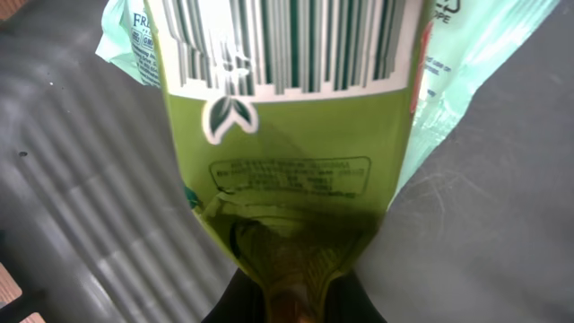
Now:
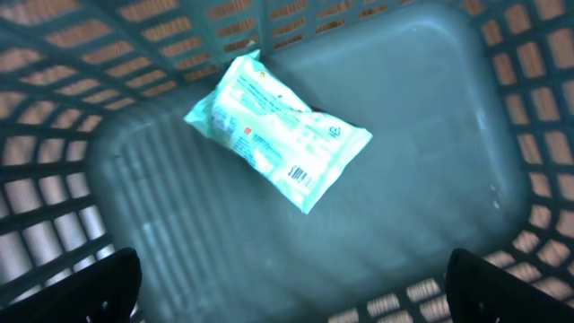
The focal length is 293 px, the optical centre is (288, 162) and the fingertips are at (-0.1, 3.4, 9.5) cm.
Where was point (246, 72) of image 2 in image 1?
out of view
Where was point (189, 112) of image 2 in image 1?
[101, 37]
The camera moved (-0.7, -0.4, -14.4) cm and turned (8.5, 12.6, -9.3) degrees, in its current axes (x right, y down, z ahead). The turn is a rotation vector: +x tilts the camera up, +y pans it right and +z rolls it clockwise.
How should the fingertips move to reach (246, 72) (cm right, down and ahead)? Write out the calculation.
Same point in image 1: out of view, so can't triangulate
Depth ≈ 23.0 cm
Right of the camera = (x - centre x) * depth / focal length = (246 - 288) * 23.0 / 293 = -3.3 cm
Down from the camera = (y - centre y) * depth / focal length = (72 - 162) * 23.0 / 293 = -7.1 cm
From the fingertips = (right, down, depth) - fingertips = (-3.3, -7.1, 23.0) - (-0.1, 3.4, 9.5) = (-3.2, -10.5, 13.5) cm
If I closed now, would that point be between the fingertips? no
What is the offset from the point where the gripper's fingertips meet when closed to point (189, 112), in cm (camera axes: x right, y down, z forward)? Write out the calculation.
Same point in image 1: (101, 37)
Lens distortion: small
Without the rotation = (101, 37) rotated by (-8.5, -12.6, 9.3) degrees = (35, 32)
Parallax in x = 35 - 189 = -154 px
Pixels from centre = 35 - 288 = -253 px
Depth = (focal length * move right - pixels from centre * move ahead) / parallax = (293 * (-0.7) - (-253) * (-14.4)) / (-154) = (-205.1 - 3643.2) / (-154) = -3848.3 / (-154) = 25.0 cm
Right of the camera = (x - centre x) * depth / focal length = (189 - 288) * 25.0 / 293 = -8.4 cm
Down from the camera = (y - centre y) * depth / focal length = (112 - 162) * 25.0 / 293 = -4.3 cm
From the fingertips = (right, down, depth) - fingertips = (-8.4, -4.3, 25.0) - (-0.1, 3.4, 9.5) = (-8.3, -7.7, 15.5) cm
If I closed now, would that point be between the fingertips? no
